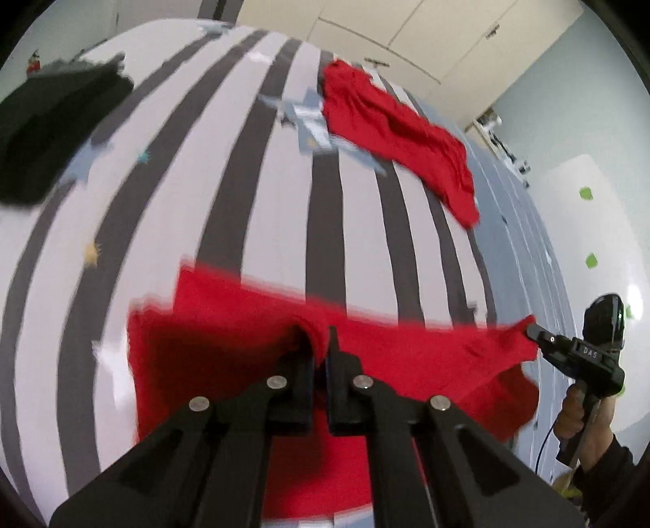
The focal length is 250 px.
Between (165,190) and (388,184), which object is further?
(388,184)

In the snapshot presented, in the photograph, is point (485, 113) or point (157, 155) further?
point (485, 113)

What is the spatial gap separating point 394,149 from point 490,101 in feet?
4.838

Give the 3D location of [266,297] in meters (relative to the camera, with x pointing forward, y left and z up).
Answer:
(0.191, 0.041, -0.026)

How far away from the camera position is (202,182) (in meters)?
0.217

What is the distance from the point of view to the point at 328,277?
0.235 meters

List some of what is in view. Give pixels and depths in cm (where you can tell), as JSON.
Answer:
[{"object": "red garment", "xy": [228, 345], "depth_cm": 14.3}, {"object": "dark folded garment", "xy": [48, 126]}]

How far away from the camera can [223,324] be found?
6.05 inches

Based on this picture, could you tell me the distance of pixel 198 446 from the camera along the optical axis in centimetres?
5.0

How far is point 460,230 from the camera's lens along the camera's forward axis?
0.387 meters

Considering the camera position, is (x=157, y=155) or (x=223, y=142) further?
(x=223, y=142)

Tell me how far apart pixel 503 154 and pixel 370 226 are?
137.1 centimetres

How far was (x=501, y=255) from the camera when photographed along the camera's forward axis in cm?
45.2

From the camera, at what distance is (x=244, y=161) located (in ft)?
0.816

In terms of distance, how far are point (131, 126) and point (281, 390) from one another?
32.4 centimetres

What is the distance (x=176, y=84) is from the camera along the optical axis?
0.255m

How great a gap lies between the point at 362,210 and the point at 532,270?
0.661 m

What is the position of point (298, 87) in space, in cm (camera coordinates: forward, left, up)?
(36.3, 3.7, 31.8)
